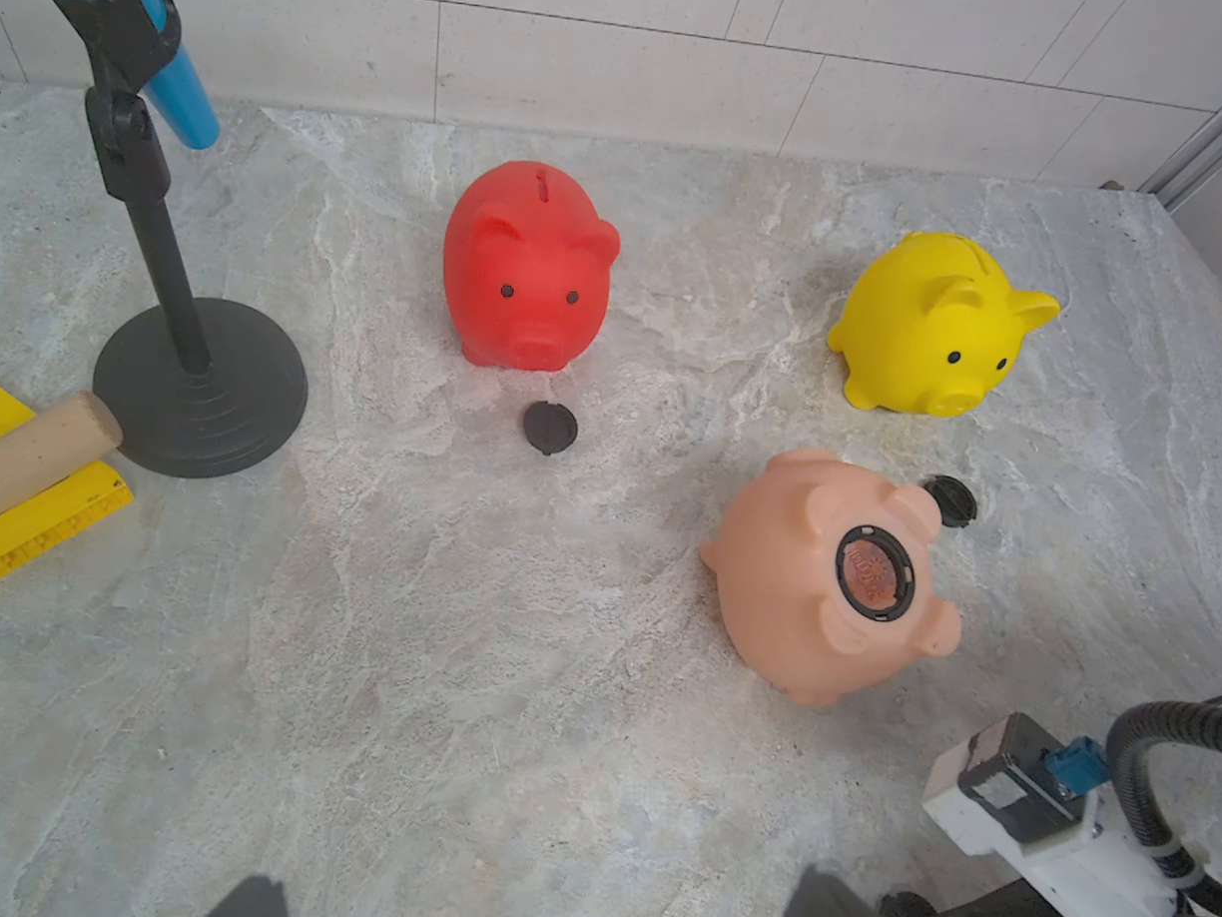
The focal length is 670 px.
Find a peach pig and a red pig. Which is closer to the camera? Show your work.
Peach pig: at (809, 591), depth ≈ 31.6 cm
Red pig: at (526, 269), depth ≈ 36.4 cm
Comparison: 31.6 < 36.4
Closer to the camera: peach pig
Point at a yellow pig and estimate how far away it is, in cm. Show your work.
Pixel: (933, 327)
Edges: (863, 275), (996, 387)
Apparent size = √((996 − 863)² + (387 − 275)²) = 174 px
Real size ≈ 11.0 cm
Distance = focal length × real size ÷ apparent size = 670 × 11.0 ÷ 174 = 42.4 cm
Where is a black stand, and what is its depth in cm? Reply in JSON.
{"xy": [195, 384], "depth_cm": 36.6}
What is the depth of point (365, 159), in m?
0.494
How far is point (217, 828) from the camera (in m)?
0.293
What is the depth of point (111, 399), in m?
0.358
